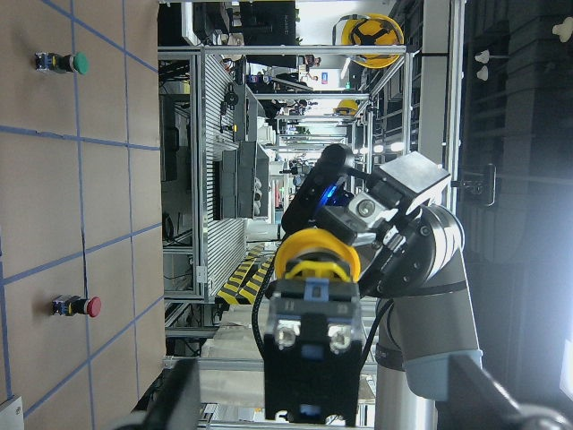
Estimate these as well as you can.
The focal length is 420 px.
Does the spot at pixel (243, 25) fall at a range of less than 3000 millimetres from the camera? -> yes
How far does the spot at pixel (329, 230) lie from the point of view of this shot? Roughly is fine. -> 264 millimetres
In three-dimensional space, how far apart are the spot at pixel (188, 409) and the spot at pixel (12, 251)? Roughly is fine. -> 681 millimetres
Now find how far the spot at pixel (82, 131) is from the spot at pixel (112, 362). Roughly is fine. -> 554 millimetres
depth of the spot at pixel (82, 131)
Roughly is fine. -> 873 millimetres
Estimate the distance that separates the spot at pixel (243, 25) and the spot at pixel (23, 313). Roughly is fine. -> 2085 millimetres
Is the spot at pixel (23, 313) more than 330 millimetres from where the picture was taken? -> yes
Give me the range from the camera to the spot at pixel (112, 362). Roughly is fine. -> 1015 millimetres
